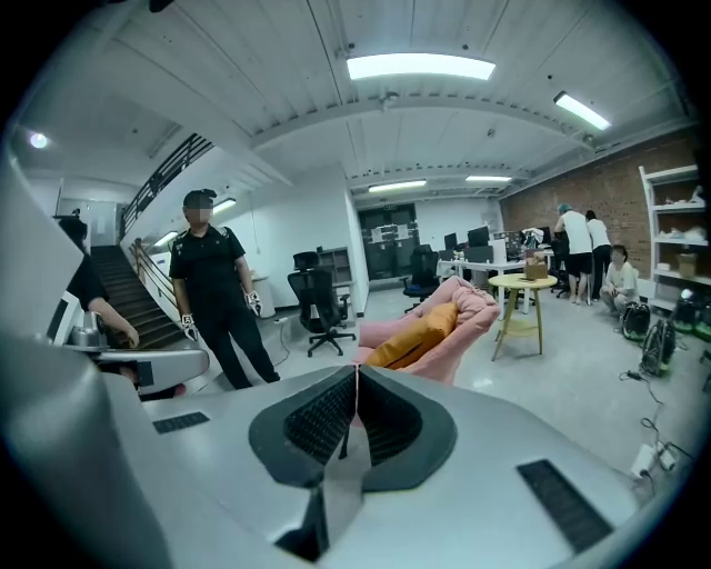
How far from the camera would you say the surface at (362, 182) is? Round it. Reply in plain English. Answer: 11 ft from the camera.
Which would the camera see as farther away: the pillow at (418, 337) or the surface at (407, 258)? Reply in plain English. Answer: The surface at (407, 258) is further.
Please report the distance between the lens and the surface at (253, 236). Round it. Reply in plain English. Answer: The depth is 10 ft.
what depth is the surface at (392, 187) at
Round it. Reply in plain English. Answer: Depth: 10 ft.
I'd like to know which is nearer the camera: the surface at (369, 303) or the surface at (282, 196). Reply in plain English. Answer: The surface at (282, 196) is nearer.
